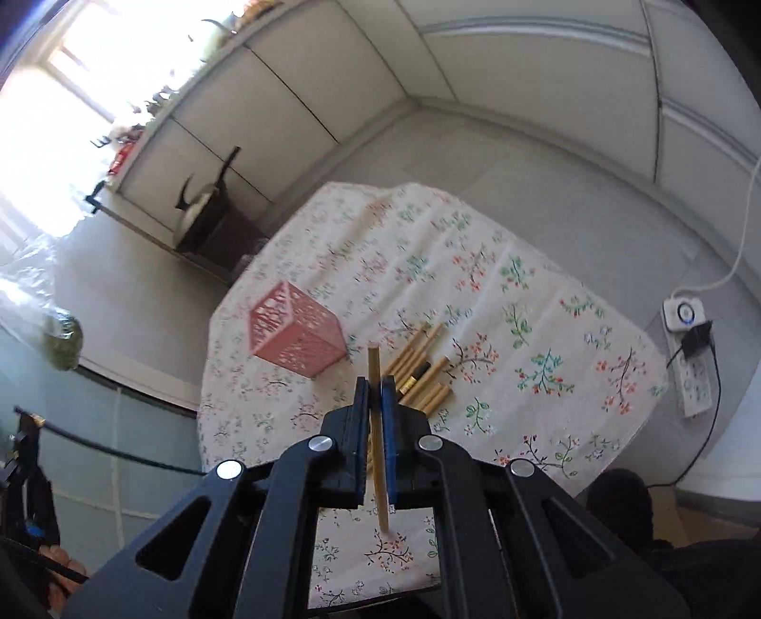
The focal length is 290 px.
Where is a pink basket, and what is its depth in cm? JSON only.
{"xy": [295, 328], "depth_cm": 29.9}
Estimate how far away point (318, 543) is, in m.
0.263
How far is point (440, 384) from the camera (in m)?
0.281
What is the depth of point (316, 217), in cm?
54.7
